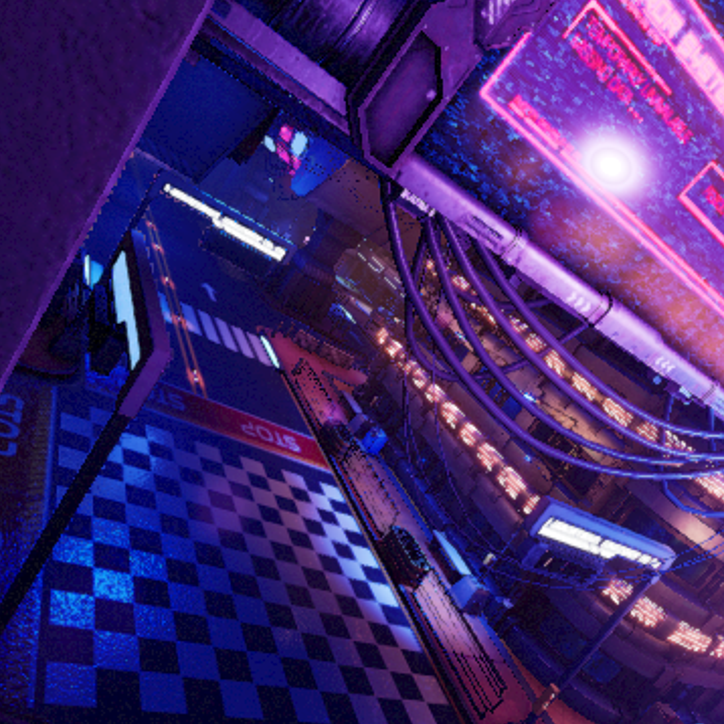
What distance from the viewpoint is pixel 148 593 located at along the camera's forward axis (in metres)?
15.6

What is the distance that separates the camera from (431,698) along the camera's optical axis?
59.3 feet

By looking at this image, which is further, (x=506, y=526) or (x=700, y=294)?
(x=506, y=526)

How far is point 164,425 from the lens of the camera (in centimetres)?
2295

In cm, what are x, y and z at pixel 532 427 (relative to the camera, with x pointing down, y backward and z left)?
(272, -2621, -708)

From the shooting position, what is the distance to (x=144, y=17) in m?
2.87

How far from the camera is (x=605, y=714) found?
21.4m

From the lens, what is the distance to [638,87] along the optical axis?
5039 mm

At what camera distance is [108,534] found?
54.3ft

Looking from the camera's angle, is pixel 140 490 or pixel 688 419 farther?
pixel 688 419

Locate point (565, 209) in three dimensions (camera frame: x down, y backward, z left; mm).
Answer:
(-1329, -5554, -1787)

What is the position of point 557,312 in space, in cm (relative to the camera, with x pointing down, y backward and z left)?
(-214, -2779, -858)

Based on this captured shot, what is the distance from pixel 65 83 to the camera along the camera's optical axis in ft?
9.47

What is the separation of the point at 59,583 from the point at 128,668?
247 cm

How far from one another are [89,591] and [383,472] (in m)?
17.4

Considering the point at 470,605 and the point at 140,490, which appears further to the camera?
the point at 470,605

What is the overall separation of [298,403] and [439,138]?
2817 centimetres

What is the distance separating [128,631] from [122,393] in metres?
8.04

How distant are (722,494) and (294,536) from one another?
44.4ft

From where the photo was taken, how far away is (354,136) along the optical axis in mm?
4885

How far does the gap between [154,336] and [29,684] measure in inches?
303

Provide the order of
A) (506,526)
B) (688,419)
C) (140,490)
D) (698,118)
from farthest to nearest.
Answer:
1. (506,526)
2. (688,419)
3. (140,490)
4. (698,118)

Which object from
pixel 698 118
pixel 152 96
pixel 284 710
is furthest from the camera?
pixel 284 710
